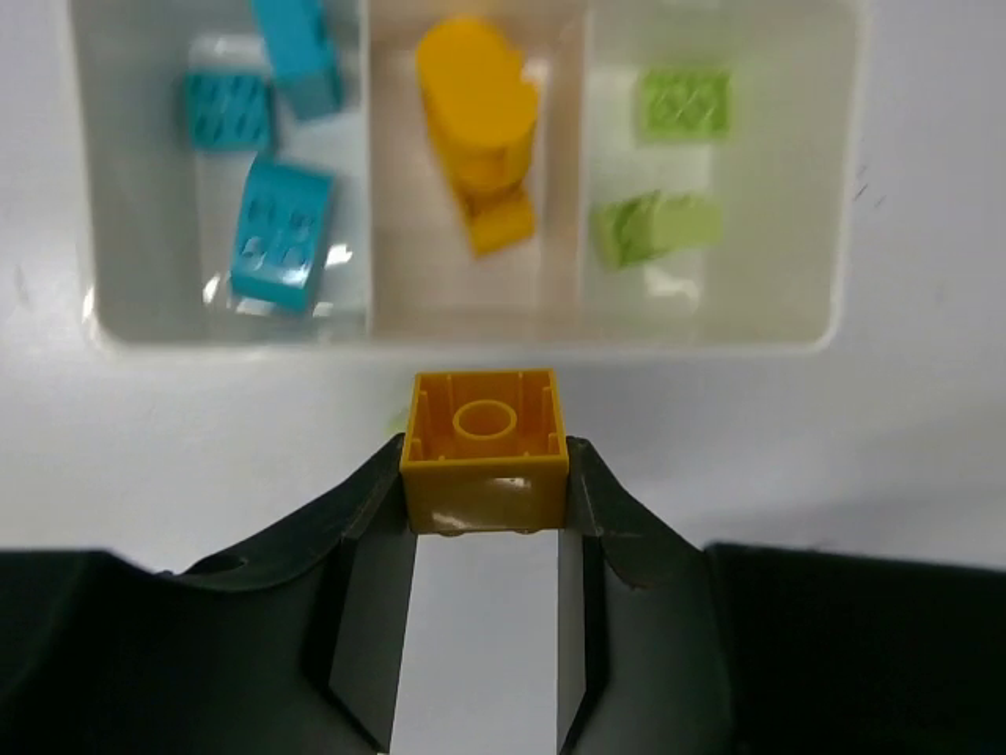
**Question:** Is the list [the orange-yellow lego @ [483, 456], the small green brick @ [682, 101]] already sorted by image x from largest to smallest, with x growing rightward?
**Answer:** no

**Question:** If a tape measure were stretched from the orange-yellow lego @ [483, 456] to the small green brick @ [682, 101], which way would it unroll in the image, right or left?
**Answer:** right

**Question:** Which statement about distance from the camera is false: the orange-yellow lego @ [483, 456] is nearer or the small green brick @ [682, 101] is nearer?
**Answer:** the small green brick is nearer

